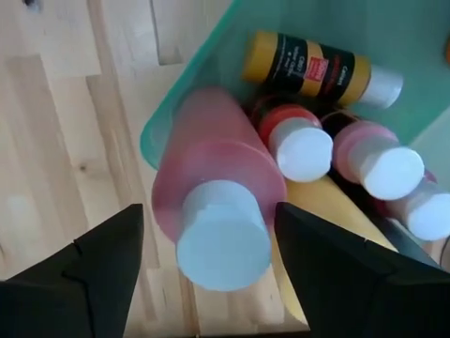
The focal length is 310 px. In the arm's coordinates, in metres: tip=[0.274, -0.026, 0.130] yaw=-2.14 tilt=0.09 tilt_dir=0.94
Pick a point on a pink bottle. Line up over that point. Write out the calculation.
Pink bottle: at (213, 201)
Where the gripper would land: (217, 218)
Gap right in the picture ≈ -0.002 m
Gap up in the picture ≈ 0.016 m
Picture right, in the arm's axes = (cos(yaw), sin(yaw)) = (cos(-2.14), sin(-2.14)) = (-0.539, -0.842)
Picture up, in the arm's axes = (-sin(yaw), cos(yaw)) = (0.842, -0.539)
Move = gap right * picture right + gap up * picture up = -0.002 * (-0.539, -0.842) + 0.016 * (0.842, -0.539) = (0.015, -0.007) m
Target = tip + move = (0.274, -0.026) + (0.015, -0.007) = (0.289, -0.033) m
Length of the move = sqrt(0.015^2 + (-0.007)^2) = 0.017 m
Lined up before moving (within 0.02 m)? 0.017 < 0.02, so yes
